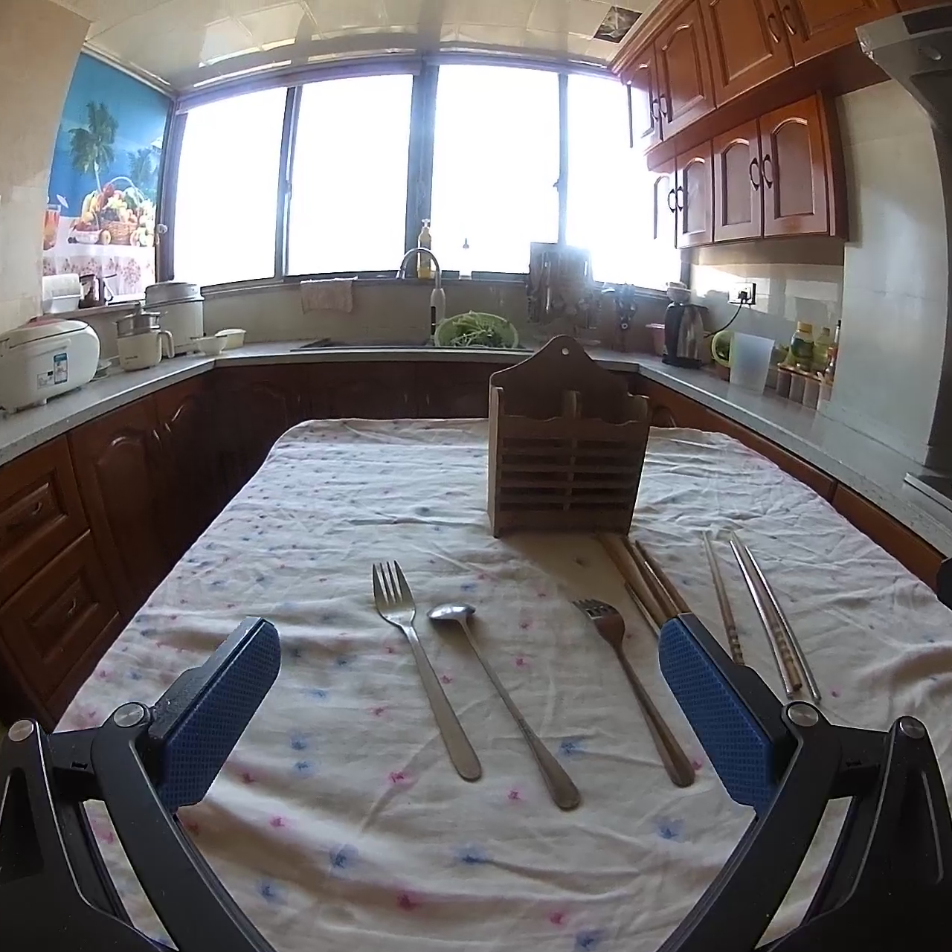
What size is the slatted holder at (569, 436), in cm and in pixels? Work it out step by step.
Physical span ≈ 19.2 cm
Edge pixels: (567, 530), (570, 337)
Apparent span = √((570 − 567)² + (530 − 337)²) = 193 px
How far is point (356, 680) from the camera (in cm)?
25.8
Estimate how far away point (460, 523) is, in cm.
45.7
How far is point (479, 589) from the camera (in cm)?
35.5
